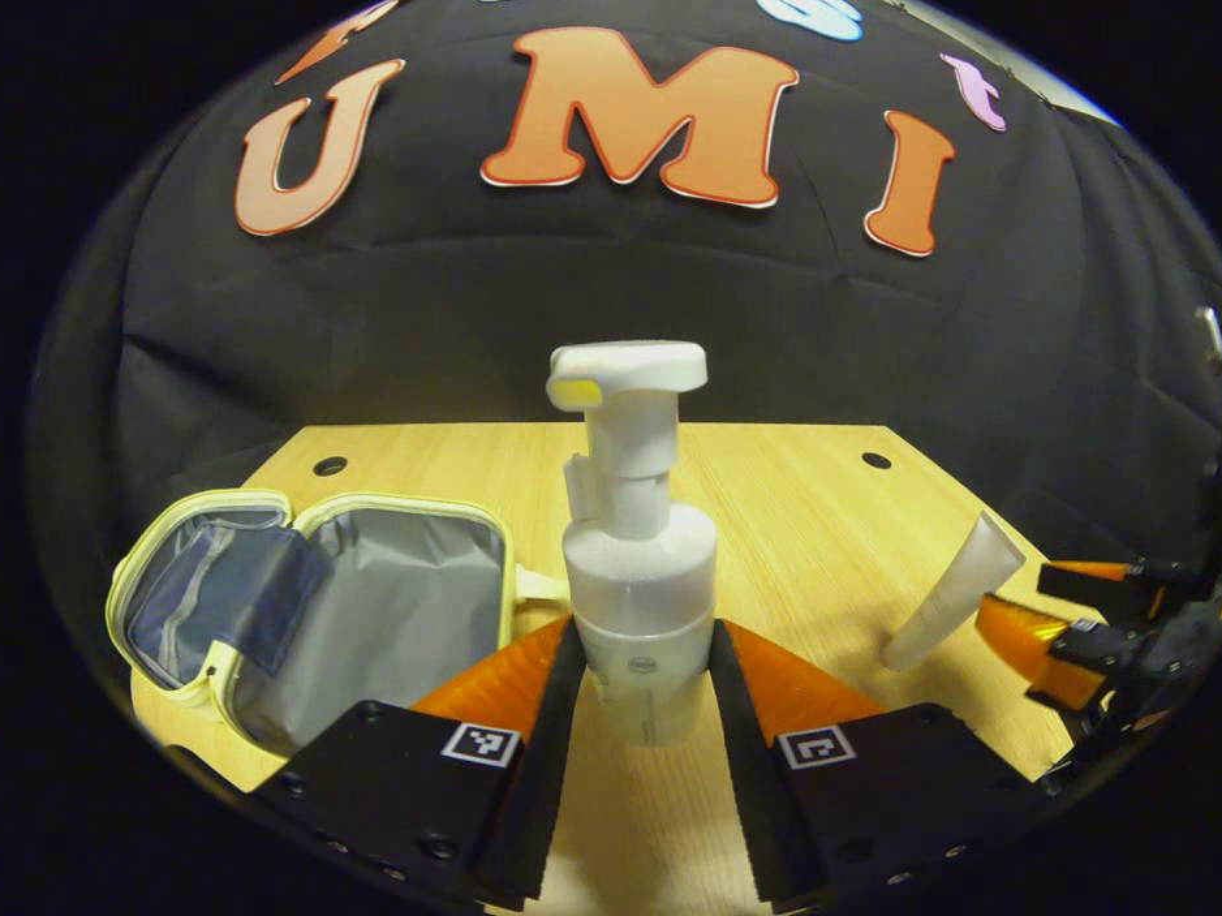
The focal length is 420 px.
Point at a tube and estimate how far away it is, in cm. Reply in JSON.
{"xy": [952, 592], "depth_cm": 22.3}
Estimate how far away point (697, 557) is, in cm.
10.2
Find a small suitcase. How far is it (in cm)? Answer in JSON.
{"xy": [338, 603], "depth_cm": 29.0}
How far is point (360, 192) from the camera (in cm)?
35.6
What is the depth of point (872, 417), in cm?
68.6
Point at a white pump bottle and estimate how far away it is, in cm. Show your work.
Pixel: (642, 550)
Opposite edges: (563, 548), (717, 538)
Size in pixels = √((717 - 563)² + (548 - 538)²) = 154 px
Physical size ≈ 4.1 cm
Depth = focal length × physical size / size in pixels = 420 × 4.1 / 154 = 11.2 cm
